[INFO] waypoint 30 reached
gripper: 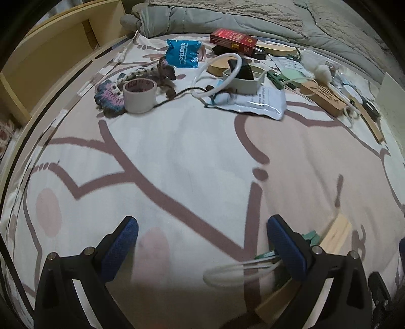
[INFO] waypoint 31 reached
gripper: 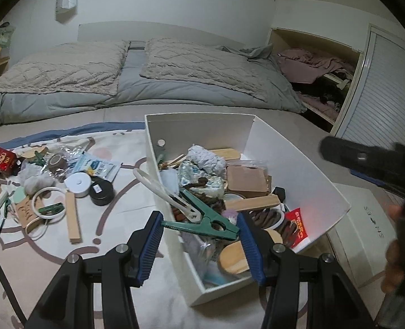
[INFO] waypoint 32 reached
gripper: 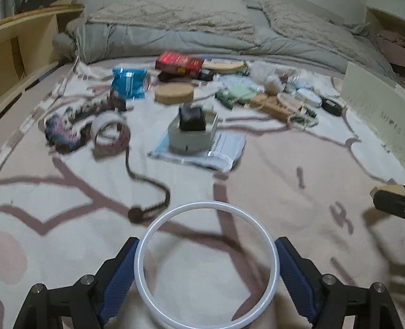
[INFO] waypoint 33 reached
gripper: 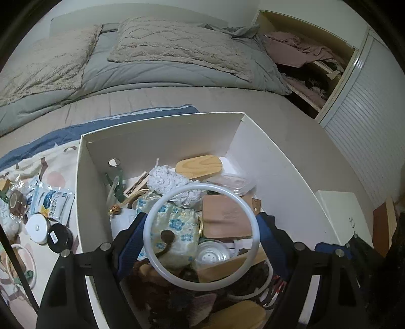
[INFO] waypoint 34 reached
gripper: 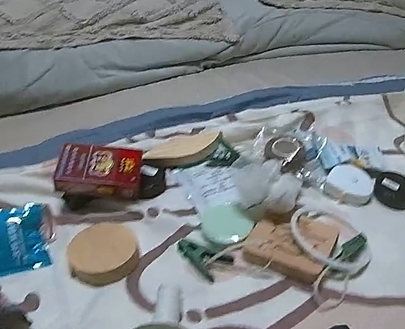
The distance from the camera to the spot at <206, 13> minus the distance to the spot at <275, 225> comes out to 41.3 cm.
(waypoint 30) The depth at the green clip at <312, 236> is 8.5 cm.
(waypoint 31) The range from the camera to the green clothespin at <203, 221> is 11.1 cm.
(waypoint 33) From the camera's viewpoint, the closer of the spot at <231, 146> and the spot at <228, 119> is the spot at <228, 119>.
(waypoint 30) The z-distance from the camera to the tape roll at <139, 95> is 15.3 cm.
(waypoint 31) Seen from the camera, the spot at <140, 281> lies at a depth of 6.1 cm.
